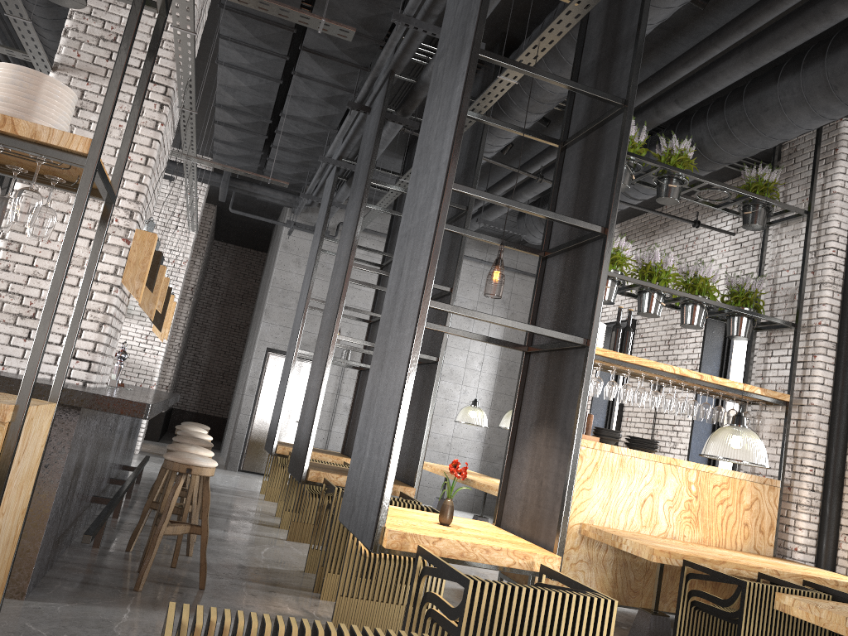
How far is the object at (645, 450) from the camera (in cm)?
660.2
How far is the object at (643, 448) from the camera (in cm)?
660.3
